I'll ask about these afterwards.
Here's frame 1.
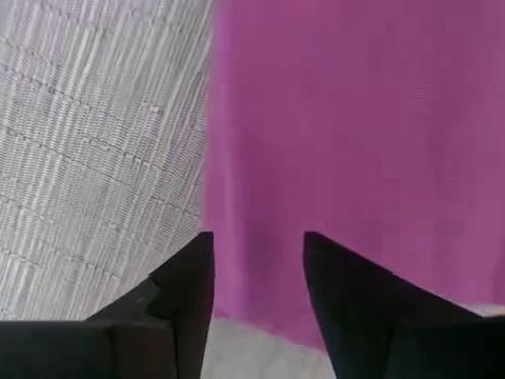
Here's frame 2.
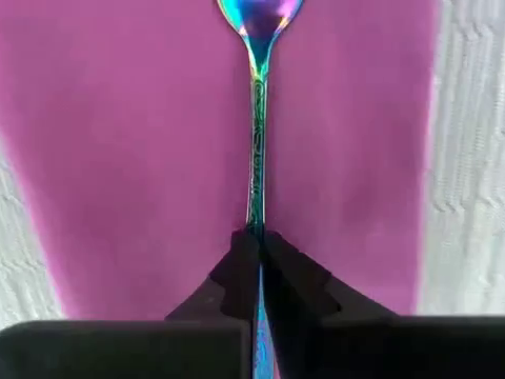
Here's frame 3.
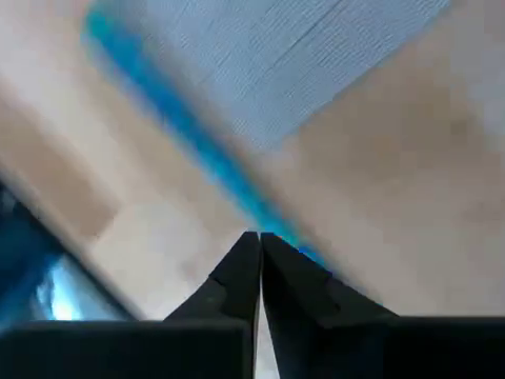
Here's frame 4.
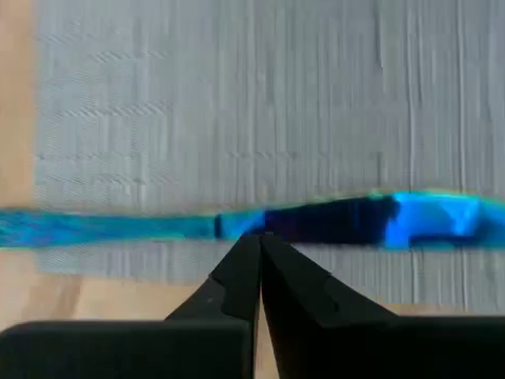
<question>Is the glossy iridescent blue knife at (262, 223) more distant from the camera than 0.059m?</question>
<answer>Yes</answer>
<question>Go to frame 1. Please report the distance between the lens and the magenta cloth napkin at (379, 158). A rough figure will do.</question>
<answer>0.13m</answer>
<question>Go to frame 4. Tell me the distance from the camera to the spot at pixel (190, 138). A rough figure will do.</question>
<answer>0.14m</answer>
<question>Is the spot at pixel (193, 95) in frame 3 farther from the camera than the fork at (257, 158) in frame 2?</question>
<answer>Yes</answer>
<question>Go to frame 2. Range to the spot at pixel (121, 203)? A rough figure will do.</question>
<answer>0.11m</answer>
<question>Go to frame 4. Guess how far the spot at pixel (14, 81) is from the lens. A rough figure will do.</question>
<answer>0.16m</answer>
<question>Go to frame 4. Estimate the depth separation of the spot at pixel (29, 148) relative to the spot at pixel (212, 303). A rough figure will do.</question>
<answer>0.10m</answer>
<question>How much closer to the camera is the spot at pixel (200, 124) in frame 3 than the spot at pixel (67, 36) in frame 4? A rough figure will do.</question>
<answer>0.02m</answer>
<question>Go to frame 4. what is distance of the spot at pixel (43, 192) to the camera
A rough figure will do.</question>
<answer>0.15m</answer>
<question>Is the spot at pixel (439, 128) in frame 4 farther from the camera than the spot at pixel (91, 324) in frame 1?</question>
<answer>Yes</answer>
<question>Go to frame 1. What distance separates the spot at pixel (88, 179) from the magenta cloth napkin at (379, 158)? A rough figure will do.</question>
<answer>0.12m</answer>
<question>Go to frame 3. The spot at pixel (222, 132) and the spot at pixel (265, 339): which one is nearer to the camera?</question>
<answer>The spot at pixel (222, 132)</answer>
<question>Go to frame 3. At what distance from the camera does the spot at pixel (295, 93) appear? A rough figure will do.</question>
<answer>0.11m</answer>
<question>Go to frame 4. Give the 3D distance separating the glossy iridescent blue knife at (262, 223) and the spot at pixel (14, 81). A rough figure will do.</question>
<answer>0.14m</answer>
